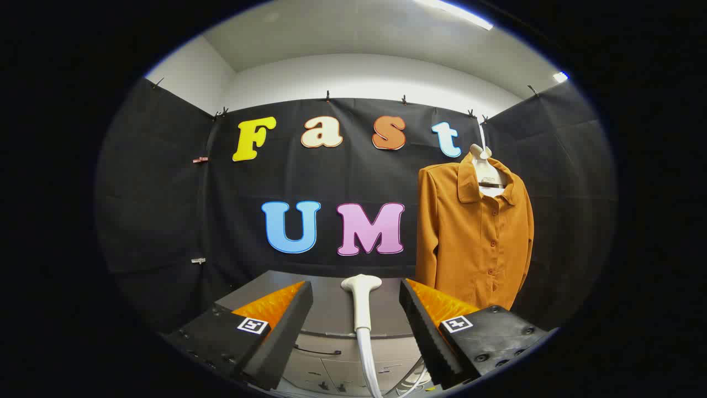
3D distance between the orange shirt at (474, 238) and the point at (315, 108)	1104 mm
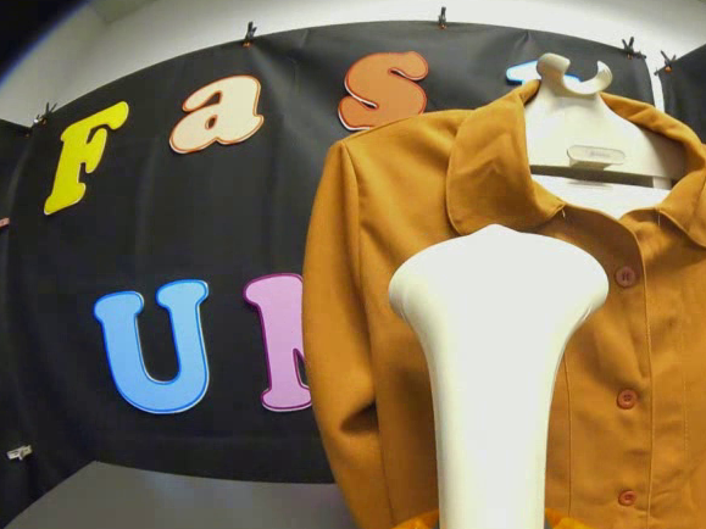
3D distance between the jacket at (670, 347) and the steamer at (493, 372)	211 mm
